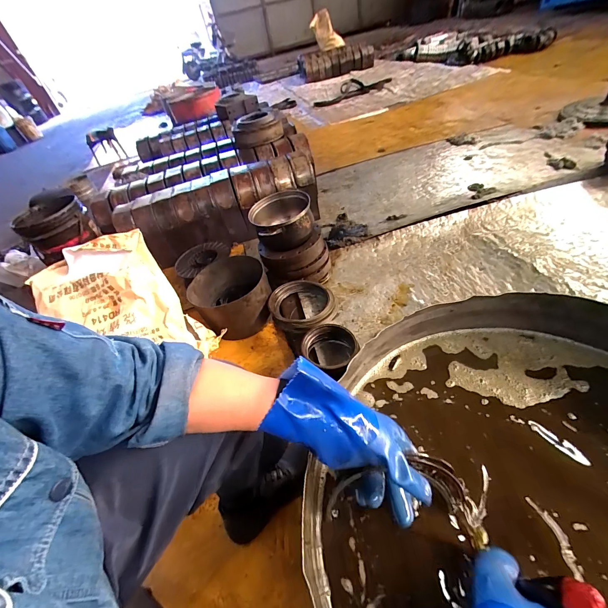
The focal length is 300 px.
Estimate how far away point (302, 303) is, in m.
0.965
